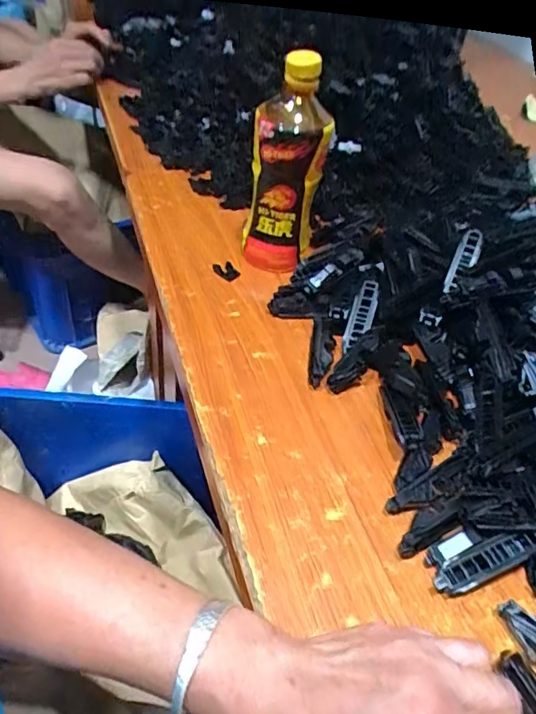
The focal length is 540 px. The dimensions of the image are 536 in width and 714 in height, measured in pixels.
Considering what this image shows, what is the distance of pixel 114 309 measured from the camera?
3.904ft

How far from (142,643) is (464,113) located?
714mm

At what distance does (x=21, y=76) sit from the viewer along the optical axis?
33.51 inches

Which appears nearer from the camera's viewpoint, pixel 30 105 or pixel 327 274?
pixel 327 274

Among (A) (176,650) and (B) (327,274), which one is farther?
(B) (327,274)

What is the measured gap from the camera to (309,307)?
51.5cm

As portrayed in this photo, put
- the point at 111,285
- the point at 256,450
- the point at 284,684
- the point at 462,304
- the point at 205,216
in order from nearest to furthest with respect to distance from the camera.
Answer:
1. the point at 284,684
2. the point at 256,450
3. the point at 462,304
4. the point at 205,216
5. the point at 111,285

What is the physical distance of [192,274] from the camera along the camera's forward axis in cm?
54.0

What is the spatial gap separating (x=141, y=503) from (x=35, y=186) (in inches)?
21.27

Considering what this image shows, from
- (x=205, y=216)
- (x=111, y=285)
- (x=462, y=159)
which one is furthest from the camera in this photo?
(x=111, y=285)

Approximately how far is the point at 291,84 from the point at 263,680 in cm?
43.8

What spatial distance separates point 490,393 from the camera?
0.430 meters

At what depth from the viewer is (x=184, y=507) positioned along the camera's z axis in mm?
810

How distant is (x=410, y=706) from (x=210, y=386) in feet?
0.881

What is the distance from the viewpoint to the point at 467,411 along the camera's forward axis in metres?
0.434

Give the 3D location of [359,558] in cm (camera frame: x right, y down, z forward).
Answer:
(6.1, 13.4, 35.8)

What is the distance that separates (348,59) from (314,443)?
0.489 metres

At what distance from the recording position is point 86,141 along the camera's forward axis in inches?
47.52

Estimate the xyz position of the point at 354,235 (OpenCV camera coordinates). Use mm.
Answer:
(99, -138, 611)

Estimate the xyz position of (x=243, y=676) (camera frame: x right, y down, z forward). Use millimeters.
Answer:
(-11, 149, 250)

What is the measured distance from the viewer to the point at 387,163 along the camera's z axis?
2.165 ft

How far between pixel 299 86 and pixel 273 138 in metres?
0.047

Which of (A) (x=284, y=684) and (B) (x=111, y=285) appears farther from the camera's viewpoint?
(B) (x=111, y=285)
